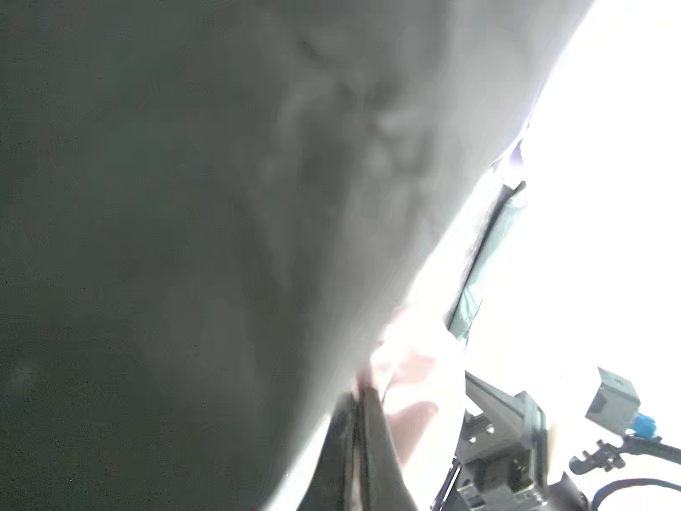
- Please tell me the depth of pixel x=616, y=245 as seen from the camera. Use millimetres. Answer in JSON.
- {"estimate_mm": 551}
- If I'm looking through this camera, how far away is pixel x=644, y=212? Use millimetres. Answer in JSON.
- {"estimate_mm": 530}
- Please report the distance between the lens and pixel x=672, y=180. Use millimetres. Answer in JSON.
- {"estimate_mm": 511}
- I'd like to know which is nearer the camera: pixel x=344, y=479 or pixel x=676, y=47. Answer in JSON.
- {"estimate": "pixel x=344, y=479"}
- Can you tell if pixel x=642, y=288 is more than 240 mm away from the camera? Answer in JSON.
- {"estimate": true}
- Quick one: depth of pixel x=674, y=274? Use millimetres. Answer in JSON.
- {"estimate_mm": 504}
